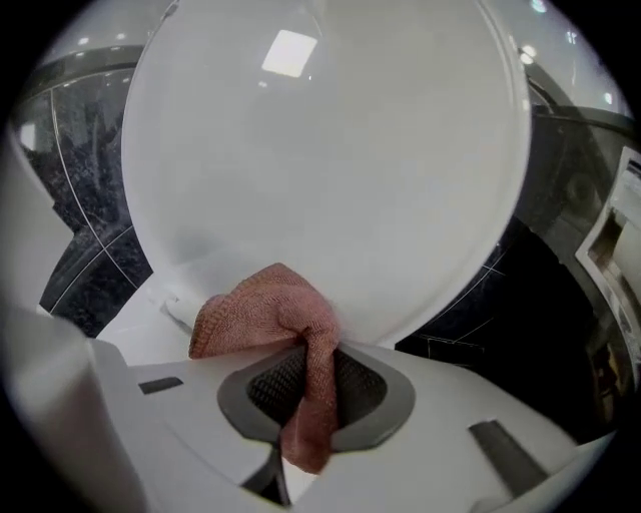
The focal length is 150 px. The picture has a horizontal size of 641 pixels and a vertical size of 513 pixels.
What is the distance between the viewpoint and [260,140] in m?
0.08

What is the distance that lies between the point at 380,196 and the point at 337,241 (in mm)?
46

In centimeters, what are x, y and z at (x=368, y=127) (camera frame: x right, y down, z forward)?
(2.8, -8.1, 7.3)

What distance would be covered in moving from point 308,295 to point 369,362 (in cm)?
5.6

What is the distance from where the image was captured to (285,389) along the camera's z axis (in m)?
0.07

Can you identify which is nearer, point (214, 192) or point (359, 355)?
point (359, 355)

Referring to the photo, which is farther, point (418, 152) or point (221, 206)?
point (221, 206)

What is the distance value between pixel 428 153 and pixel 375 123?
1.63 inches

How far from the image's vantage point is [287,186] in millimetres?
101

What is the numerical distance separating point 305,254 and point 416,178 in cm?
10.0

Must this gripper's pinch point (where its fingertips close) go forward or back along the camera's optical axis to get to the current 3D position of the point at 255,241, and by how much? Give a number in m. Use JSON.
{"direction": "forward", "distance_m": 0.020}

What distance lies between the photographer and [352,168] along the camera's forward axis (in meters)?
0.09

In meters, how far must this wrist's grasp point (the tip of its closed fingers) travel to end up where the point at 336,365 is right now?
0.03

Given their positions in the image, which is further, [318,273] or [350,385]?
[318,273]

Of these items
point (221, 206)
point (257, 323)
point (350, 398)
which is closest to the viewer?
point (350, 398)

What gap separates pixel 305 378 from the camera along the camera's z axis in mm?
88

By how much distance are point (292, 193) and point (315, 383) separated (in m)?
0.13

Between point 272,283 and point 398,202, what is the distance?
10.5 centimetres

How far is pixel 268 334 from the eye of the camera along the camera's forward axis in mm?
98

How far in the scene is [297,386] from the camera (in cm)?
8.3

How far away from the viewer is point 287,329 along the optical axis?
100 mm

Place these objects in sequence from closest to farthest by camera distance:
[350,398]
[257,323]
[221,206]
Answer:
[350,398] → [257,323] → [221,206]

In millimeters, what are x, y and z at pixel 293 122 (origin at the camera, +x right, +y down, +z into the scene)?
(-18, -89, 77)

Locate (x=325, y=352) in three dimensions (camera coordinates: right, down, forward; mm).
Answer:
(2, 58, 87)

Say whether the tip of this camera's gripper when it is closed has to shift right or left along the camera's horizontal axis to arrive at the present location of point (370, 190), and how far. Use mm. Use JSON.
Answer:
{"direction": "right", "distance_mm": 39}

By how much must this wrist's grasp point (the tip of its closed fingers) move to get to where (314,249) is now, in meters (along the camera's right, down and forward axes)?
(0.001, -0.061, 0.014)

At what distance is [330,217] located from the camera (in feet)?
0.36
